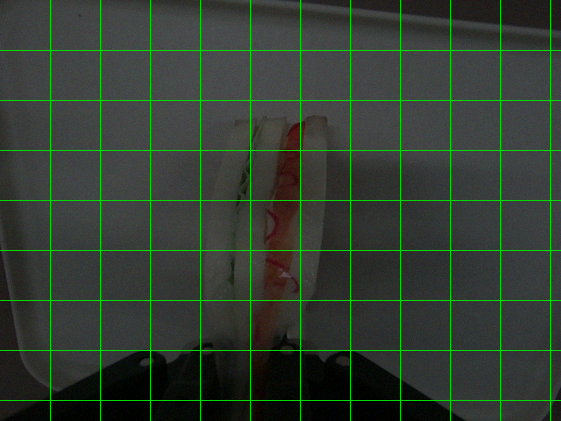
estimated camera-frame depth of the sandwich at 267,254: 0.13m
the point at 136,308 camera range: 0.24m
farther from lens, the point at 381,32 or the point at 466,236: the point at 466,236
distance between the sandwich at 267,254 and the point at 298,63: 0.11m
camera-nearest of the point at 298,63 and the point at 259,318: the point at 259,318
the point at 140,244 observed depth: 0.22m
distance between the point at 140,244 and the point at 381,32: 0.19m
